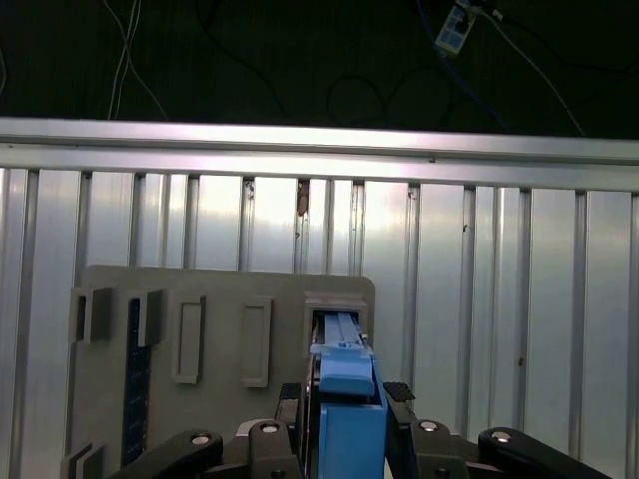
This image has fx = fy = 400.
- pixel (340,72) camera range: 112.8 centimeters
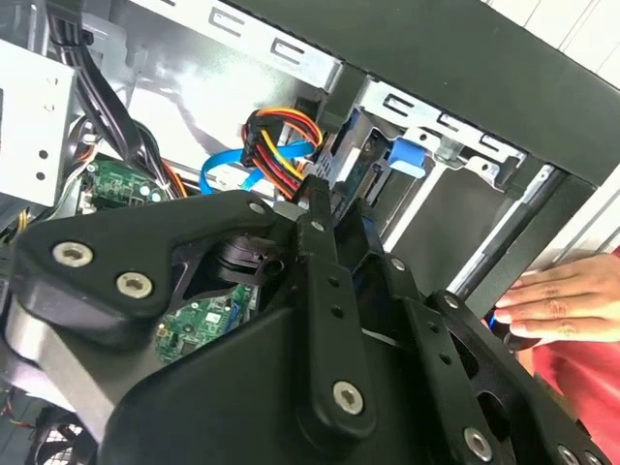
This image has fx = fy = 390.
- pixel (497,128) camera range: 15.3 centimeters
